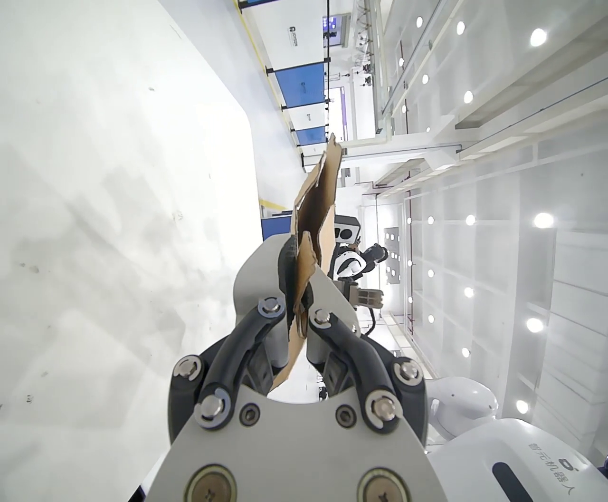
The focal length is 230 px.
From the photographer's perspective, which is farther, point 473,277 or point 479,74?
point 473,277

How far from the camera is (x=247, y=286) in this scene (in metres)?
0.11

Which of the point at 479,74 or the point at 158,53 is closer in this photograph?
the point at 158,53

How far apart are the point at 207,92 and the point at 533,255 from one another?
575.7cm

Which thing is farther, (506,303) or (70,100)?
(506,303)

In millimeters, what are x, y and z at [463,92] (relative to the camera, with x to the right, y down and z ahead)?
(3505, -3442, 4442)

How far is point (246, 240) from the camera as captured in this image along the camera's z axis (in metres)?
0.59

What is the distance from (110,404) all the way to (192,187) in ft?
0.99

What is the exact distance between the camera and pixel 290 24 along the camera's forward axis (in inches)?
113.43

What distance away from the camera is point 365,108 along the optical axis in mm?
6506

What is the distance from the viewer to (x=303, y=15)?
9.118 feet

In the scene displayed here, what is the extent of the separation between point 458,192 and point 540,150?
206.0cm

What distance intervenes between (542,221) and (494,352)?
300.0cm

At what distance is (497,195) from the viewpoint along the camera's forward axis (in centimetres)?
460.1

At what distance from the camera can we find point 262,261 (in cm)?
11.6

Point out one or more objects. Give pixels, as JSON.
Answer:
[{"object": "cardboard", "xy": [318, 204]}]

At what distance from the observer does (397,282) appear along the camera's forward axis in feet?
25.53

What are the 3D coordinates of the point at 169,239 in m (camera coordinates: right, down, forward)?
(-0.172, -0.025, 0.305)
